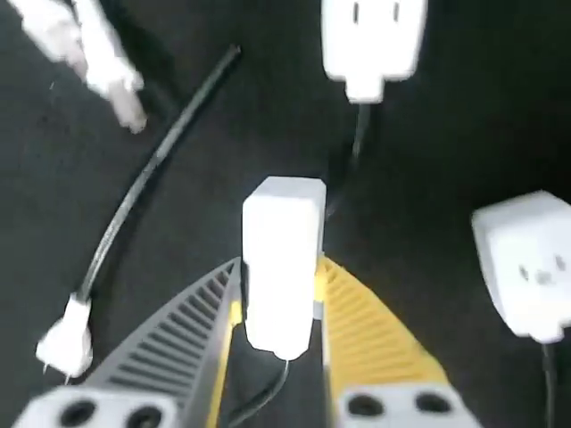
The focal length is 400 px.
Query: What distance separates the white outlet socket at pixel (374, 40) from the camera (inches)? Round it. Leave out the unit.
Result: 6
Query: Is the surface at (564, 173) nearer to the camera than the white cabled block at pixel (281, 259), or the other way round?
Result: white cabled block at pixel (281, 259)
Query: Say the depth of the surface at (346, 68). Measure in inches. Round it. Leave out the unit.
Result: 6
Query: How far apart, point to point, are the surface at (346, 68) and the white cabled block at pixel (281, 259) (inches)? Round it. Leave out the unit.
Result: 3
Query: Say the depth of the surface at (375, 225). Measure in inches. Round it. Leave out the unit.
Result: 7
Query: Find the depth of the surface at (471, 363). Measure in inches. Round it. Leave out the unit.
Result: 8
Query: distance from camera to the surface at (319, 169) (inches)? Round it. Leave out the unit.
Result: 7
